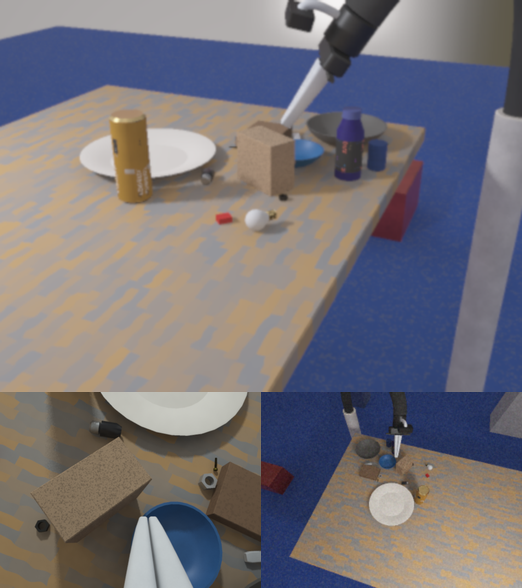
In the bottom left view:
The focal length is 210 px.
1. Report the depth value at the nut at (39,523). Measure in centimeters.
23.0
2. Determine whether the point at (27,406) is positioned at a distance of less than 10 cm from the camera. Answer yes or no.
no
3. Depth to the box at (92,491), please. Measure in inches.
6.6
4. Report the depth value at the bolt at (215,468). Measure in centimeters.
27.7
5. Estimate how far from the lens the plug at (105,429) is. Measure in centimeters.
25.4
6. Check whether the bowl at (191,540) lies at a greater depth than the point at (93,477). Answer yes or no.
yes
